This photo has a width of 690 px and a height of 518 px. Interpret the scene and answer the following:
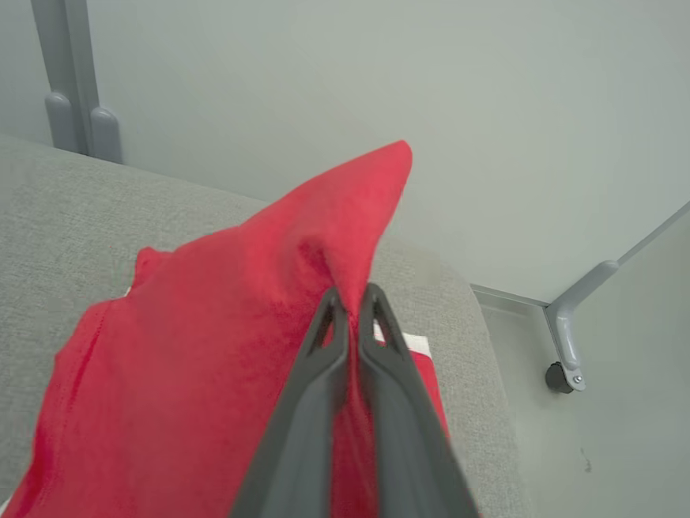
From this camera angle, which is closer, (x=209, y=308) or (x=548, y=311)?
(x=209, y=308)

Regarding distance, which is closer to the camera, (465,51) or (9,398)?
(9,398)

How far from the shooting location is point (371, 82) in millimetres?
543

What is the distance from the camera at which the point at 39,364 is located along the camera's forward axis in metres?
0.217

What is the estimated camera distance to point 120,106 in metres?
0.580

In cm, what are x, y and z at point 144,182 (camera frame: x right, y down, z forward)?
(-18.4, -7.0, 35.3)

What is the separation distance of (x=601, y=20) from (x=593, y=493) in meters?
0.812

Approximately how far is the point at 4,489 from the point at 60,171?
0.825 feet

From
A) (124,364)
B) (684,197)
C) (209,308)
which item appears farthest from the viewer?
(684,197)

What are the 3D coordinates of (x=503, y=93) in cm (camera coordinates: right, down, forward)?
(22.3, -23.2, 54.8)

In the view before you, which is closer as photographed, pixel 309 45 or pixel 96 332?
pixel 96 332

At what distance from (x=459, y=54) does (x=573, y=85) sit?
16.9cm

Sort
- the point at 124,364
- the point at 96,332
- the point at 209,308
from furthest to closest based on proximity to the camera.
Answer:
the point at 96,332
the point at 124,364
the point at 209,308

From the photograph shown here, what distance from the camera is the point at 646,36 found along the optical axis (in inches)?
19.10

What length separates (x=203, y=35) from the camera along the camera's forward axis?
504 millimetres

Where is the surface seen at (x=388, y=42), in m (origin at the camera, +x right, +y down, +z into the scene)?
(0.057, -0.281, 0.504)

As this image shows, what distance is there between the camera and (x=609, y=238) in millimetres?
748

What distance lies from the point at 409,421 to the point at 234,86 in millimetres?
584

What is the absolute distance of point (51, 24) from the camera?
50.3cm

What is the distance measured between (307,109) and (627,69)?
0.440m

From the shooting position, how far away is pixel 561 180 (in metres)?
0.654

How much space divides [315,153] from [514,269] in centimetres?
48.9

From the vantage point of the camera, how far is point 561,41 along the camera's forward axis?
1.622ft
